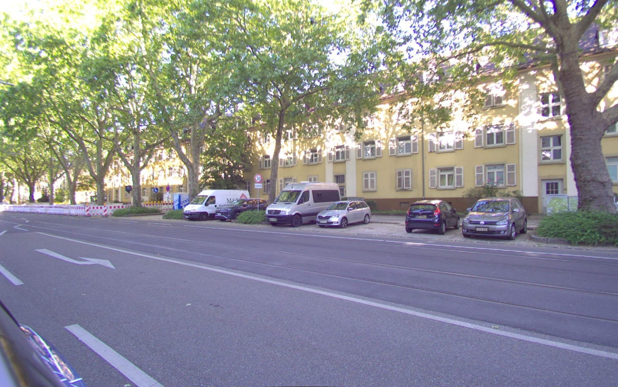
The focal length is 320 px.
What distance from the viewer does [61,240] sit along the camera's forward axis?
41.9 feet

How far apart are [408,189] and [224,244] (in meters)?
20.9

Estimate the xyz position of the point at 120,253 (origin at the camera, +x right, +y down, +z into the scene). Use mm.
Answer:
(-5166, 1680, 9025)

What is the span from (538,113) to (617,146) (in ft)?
15.3

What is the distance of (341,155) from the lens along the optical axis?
32629mm

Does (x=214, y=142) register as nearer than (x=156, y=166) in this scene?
Yes

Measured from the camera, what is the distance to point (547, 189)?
21729mm

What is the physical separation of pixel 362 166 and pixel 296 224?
563 inches

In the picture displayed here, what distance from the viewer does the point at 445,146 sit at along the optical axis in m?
26.2

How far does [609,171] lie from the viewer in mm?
11359

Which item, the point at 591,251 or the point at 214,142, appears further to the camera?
the point at 214,142

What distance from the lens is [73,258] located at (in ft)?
27.5

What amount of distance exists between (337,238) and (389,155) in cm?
1878

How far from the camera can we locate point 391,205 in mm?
28767

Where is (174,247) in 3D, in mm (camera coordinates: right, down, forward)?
(-4016, 1663, 9918)

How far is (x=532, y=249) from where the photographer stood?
903 cm

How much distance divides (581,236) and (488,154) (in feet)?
48.9

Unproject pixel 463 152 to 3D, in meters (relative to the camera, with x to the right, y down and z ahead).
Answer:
(12.46, -3.01, 25.17)

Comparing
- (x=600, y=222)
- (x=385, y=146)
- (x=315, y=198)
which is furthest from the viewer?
(x=385, y=146)

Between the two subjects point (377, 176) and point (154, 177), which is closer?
point (377, 176)

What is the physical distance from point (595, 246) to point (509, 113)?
52.3 ft

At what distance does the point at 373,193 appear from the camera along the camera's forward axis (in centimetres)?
2991

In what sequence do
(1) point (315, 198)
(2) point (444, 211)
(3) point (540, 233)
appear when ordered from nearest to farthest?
(3) point (540, 233) < (2) point (444, 211) < (1) point (315, 198)
